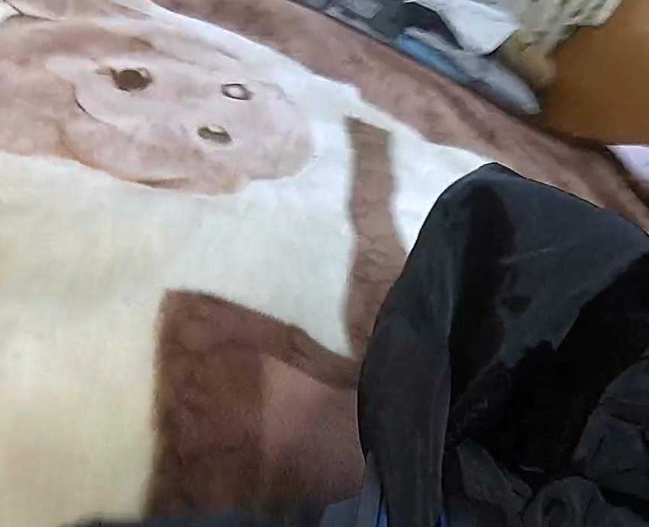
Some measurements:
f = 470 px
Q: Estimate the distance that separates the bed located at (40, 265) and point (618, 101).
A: 127.9 centimetres
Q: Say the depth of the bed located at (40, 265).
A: 24.3 centimetres
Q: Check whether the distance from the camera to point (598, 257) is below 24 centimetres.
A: yes
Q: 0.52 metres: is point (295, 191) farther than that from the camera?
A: no
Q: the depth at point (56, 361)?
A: 21.1 centimetres
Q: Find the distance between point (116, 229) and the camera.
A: 28.6 centimetres
